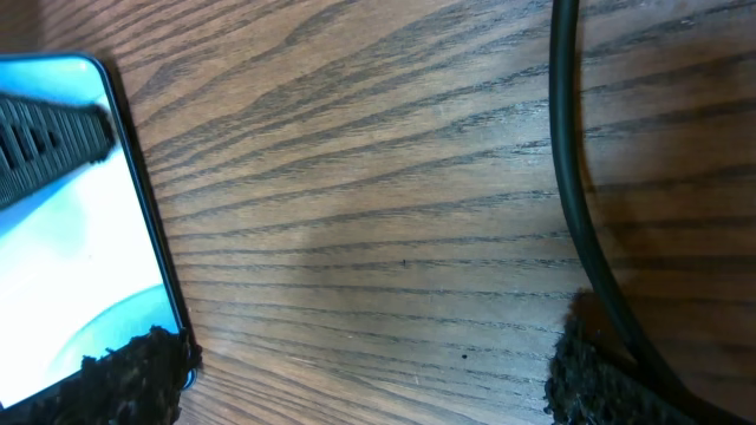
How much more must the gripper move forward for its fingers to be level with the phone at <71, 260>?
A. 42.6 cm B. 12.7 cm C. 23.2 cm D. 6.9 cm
D
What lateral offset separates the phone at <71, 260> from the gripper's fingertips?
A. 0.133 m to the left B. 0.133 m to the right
A
